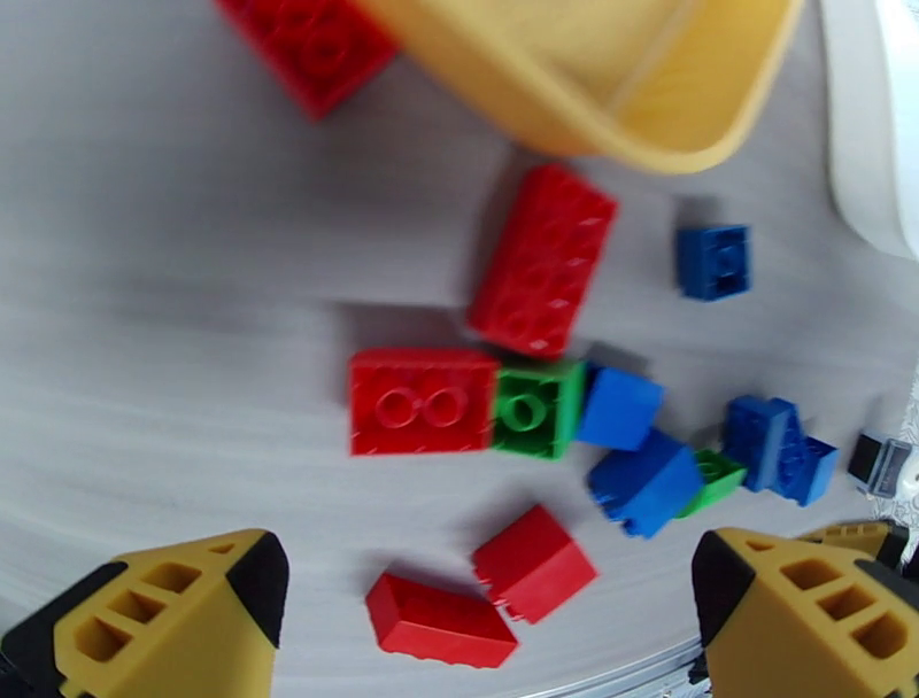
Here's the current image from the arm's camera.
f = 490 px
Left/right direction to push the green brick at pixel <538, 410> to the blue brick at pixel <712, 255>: right.
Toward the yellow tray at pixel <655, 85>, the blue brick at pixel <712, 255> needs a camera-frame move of 31mm left, 68mm up and 25mm back.
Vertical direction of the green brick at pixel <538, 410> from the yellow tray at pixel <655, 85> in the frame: down
